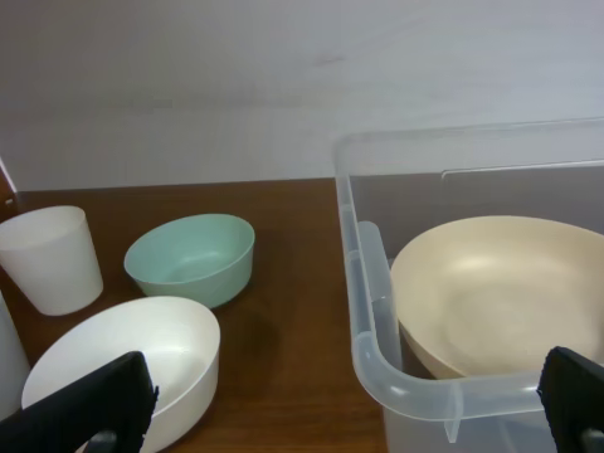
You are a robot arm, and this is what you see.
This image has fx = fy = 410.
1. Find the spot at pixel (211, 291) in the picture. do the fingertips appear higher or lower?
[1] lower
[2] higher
[1]
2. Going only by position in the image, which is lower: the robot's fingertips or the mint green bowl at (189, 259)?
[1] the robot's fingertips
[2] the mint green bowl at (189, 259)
[1]
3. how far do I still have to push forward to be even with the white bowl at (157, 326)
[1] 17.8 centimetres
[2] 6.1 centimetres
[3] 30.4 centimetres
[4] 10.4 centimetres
[1]
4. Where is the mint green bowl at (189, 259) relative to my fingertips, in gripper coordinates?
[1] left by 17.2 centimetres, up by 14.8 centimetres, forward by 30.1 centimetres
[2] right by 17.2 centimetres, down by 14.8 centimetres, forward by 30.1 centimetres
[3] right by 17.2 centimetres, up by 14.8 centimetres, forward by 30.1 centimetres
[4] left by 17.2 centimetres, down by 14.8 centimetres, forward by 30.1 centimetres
[4]
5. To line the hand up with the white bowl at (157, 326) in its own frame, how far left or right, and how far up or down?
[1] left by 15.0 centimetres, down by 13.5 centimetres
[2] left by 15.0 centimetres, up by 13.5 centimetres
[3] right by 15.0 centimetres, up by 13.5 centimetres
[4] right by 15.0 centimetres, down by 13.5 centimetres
[1]
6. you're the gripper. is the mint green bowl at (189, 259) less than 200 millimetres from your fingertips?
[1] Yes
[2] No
[2]
